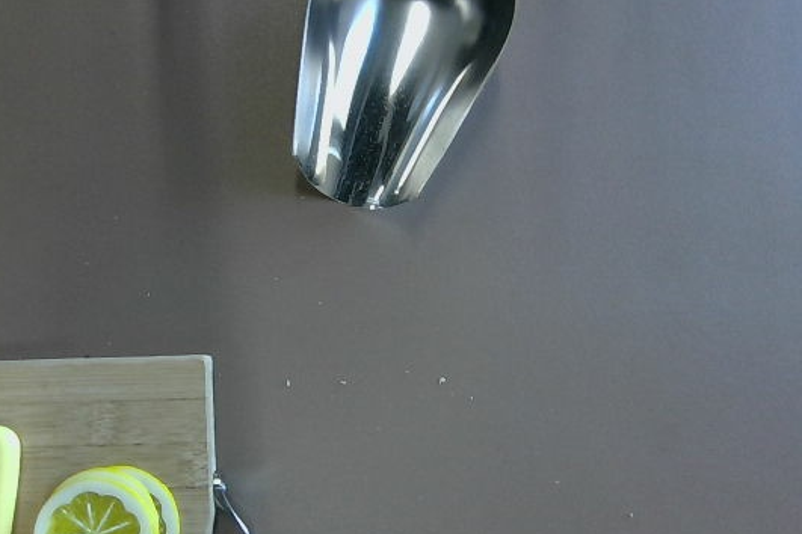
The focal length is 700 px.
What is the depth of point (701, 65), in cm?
37.1
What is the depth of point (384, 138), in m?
0.349
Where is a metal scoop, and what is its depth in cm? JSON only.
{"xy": [411, 3], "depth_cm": 34.4}
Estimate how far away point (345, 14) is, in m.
0.340
